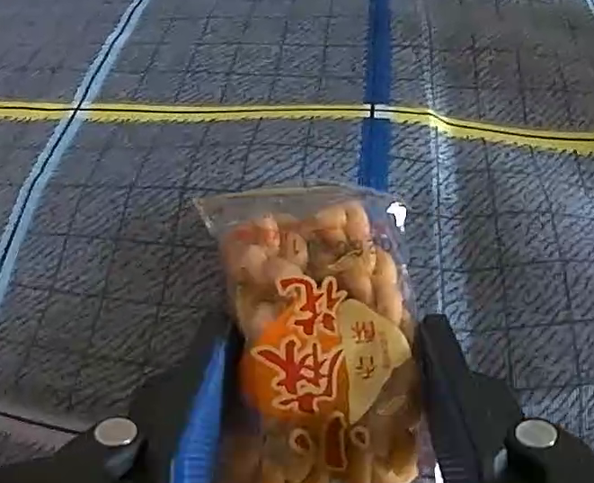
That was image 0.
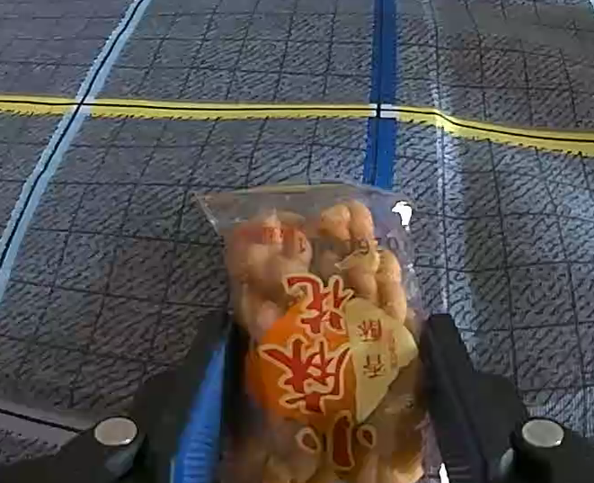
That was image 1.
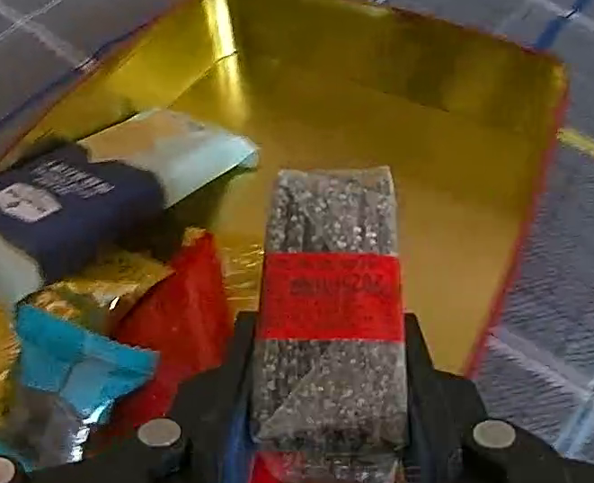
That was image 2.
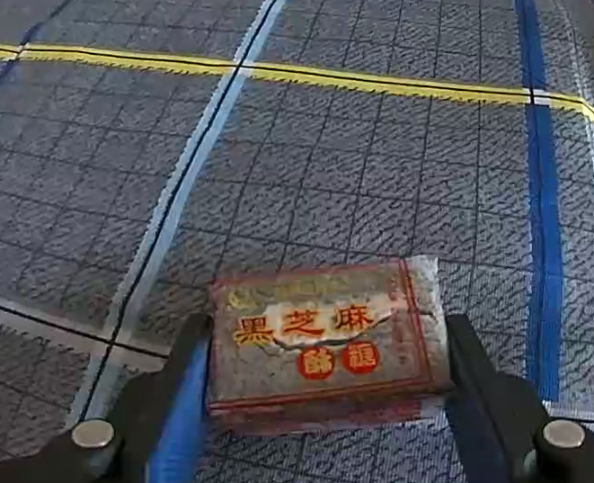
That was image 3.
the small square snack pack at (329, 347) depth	10.6 cm.
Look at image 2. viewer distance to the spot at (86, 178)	18.7 cm.
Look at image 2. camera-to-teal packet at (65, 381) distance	13.6 cm.
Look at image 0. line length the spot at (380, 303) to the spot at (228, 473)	4.7 cm.
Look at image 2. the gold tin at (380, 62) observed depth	24.1 cm.
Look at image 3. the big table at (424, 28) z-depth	19.6 cm.
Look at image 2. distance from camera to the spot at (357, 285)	10.1 cm.
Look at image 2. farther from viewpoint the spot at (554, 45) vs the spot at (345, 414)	The spot at (554, 45).
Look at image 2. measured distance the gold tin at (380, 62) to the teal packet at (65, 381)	18.8 cm.
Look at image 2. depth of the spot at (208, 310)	16.0 cm.
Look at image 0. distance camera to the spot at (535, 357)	12.2 cm.
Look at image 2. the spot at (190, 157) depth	20.5 cm.
